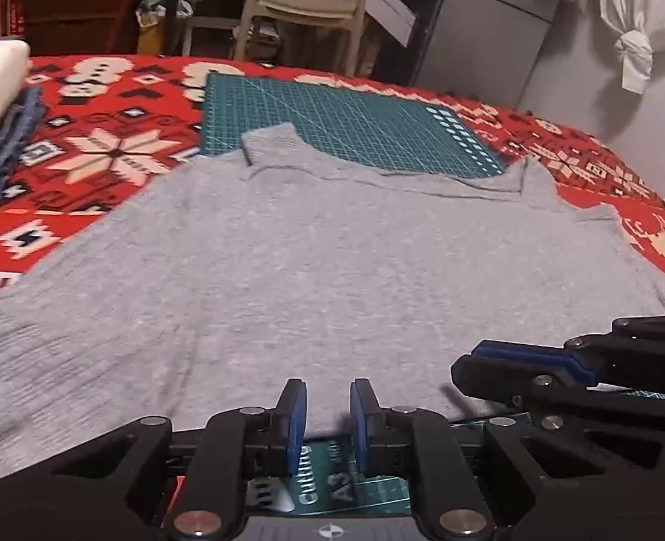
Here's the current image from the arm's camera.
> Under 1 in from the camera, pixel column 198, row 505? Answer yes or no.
No
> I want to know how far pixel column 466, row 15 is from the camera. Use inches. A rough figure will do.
57 in
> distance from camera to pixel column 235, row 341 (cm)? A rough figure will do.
19 cm
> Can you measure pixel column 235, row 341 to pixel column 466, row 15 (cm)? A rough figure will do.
169 cm
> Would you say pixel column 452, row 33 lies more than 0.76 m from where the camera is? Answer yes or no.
Yes
